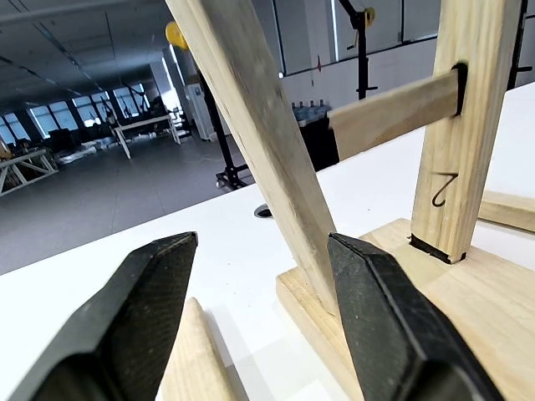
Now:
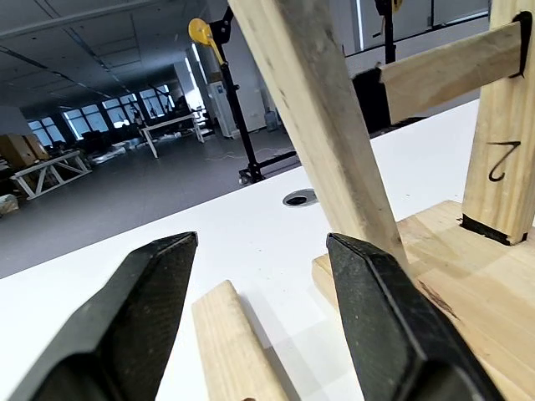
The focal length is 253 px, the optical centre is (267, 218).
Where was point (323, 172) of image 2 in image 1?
[278, 206]
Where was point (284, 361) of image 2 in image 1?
[247, 378]
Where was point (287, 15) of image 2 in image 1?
[237, 75]
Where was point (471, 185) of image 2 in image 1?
[418, 208]
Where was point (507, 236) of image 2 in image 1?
[448, 256]
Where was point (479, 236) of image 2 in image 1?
[425, 254]
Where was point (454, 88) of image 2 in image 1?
[395, 130]
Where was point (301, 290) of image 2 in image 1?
[267, 305]
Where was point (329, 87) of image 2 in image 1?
[279, 136]
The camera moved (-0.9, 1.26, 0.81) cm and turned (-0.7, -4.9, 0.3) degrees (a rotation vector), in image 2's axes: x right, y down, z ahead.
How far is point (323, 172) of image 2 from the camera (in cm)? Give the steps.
In image 1: (278, 206)
Lens distortion: small
Corrected for the turn = (278, 206) rotated by (0.7, 4.9, -0.3) degrees = (300, 203)
Disparity in y = 203 - 172 = 31 px
Pixels from centre = 203 - 218 = -15 px
Depth = (focal length × move down - pixels from centre × move ahead) / disparity = (253 × 1.26 - (-15) × 0.81) / 31 = (318.78 - (-12.15)) / 31 = 330.93 / 31 = 10.7 cm
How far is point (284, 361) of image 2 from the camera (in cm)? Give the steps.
In image 1: (247, 378)
Lens distortion: small
Corrected for the turn = (247, 378) rotated by (0.7, 4.9, -0.3) degrees = (270, 373)
Disparity in x = 270 - 284 = -14 px
Pixels from centre = 270 - 267 = 3 px
Depth = (focal length × move right - pixels from centre × move ahead) / disparity = (253 × (-0.9) - 3 × 0.81) / (-14) = (-227.7 - 2.43) / (-14) = -230.13 / (-14) = 16.4 cm
